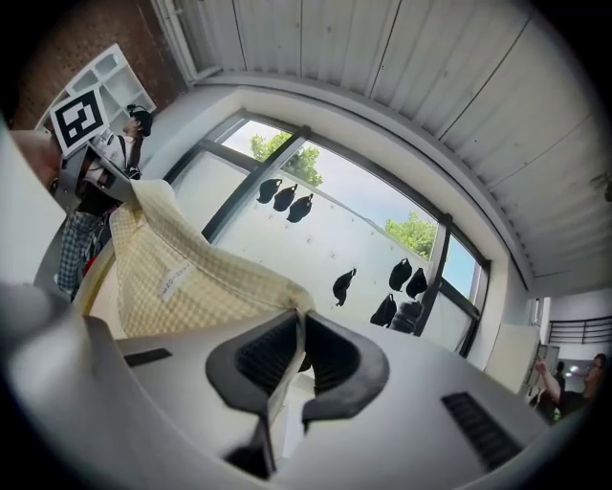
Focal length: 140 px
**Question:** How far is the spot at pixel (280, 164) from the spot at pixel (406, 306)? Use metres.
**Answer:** Roughly 1.335 m.

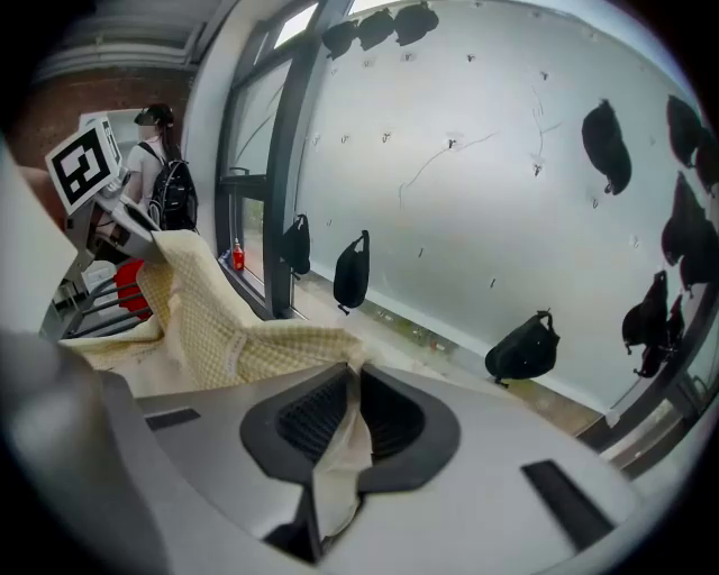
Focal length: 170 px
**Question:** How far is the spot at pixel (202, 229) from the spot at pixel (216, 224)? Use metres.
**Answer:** Roughly 0.122 m.

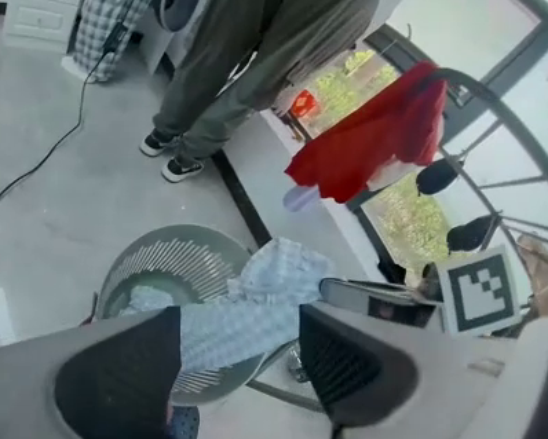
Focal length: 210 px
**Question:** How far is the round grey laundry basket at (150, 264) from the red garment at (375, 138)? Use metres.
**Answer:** Roughly 0.590 m.

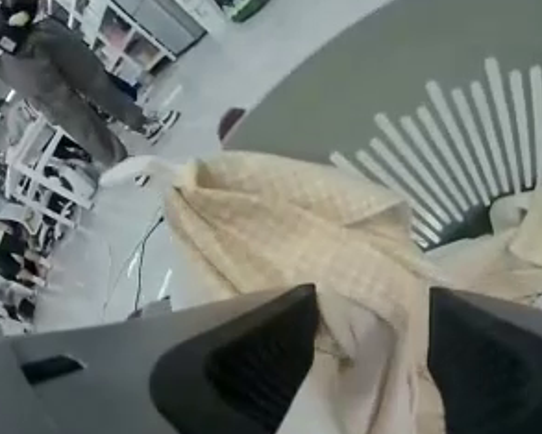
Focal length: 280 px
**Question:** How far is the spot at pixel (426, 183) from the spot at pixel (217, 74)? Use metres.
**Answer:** Roughly 1.484 m.

